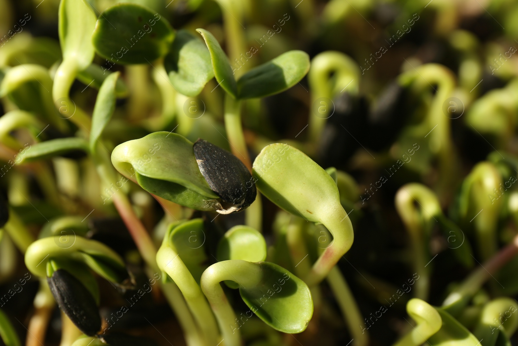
the tiny emerging leaf at (274, 75) depth: 75 millimeters.
the green stem at (242, 155) distance from viewpoint: 79 millimeters.
